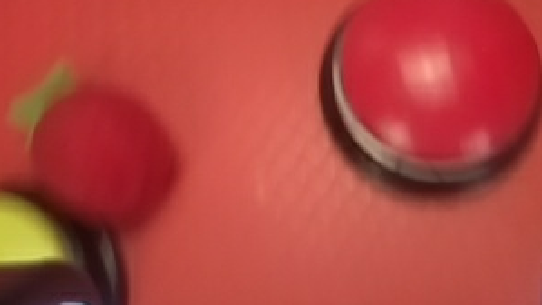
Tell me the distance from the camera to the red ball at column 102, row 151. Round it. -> ~20 centimeters
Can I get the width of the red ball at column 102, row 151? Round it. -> ~5 centimeters
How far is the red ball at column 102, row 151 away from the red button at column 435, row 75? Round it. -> ~11 centimeters
